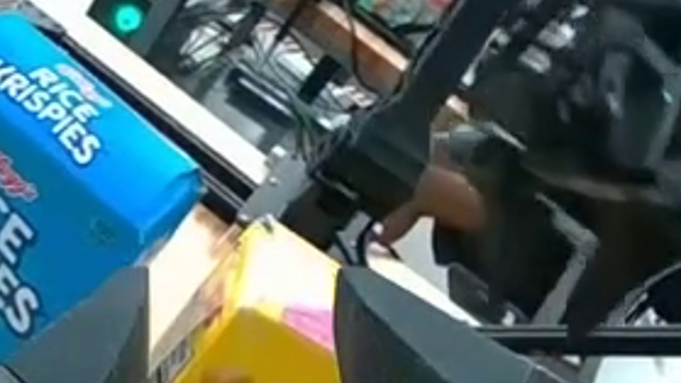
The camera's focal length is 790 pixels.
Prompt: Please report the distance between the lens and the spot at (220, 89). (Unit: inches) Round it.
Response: Roughly 109 in from the viewpoint.

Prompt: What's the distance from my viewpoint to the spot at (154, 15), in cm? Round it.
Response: 183 cm from the camera.

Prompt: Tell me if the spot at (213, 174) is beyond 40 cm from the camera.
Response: Yes

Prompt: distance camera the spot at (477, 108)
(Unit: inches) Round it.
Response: It's roughly 18 in from the lens.

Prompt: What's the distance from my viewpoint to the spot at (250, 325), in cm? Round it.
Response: Depth: 18 cm.

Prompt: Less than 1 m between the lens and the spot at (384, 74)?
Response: No

